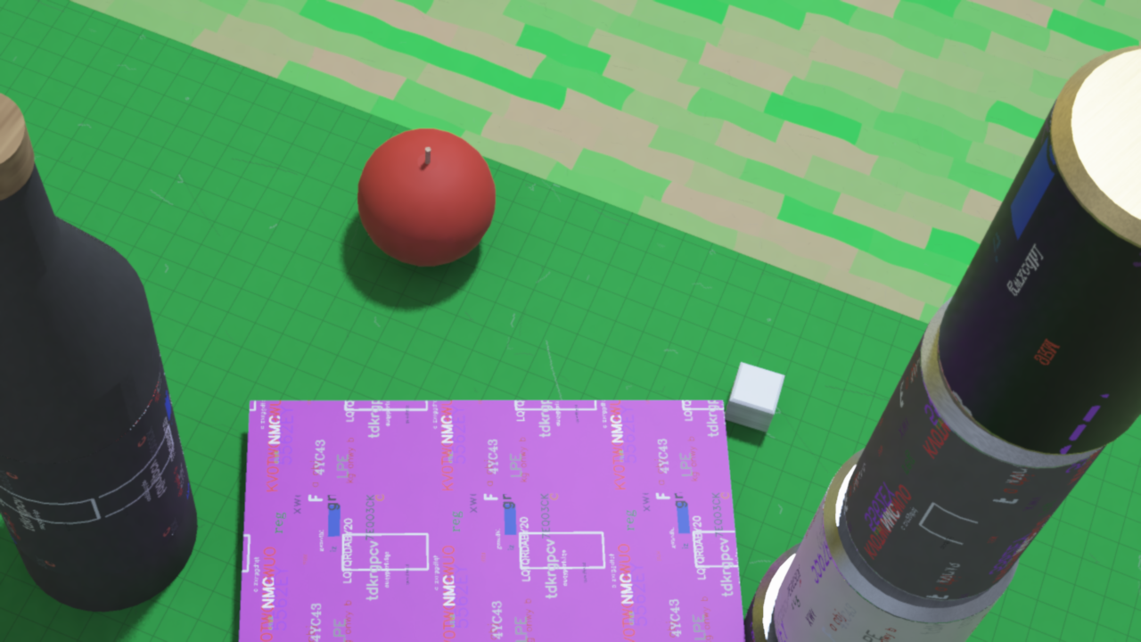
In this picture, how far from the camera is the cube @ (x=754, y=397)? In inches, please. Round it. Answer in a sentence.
The cube @ (x=754, y=397) is at a depth of 33 inches.
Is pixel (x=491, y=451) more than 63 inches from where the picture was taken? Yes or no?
no
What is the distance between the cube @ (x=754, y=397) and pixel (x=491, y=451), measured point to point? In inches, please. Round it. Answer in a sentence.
The direct distance between the cube @ (x=754, y=397) and pixel (x=491, y=451) works out to 5 inches.
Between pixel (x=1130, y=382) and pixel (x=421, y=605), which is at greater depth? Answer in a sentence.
Looking at pixel (x=1130, y=382) and pixel (x=421, y=605), the one further back is pixel (x=421, y=605).
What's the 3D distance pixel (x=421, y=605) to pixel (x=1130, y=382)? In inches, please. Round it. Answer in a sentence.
Taking depth into account, pixel (x=421, y=605) and pixel (x=1130, y=382) are 14 inches apart.
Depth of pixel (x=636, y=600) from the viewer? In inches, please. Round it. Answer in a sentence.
Relative to the camera, pixel (x=636, y=600) sits at a depth of 31 inches.
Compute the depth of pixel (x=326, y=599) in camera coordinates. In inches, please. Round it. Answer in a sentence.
The range from the camera to pixel (x=326, y=599) is 31 inches.
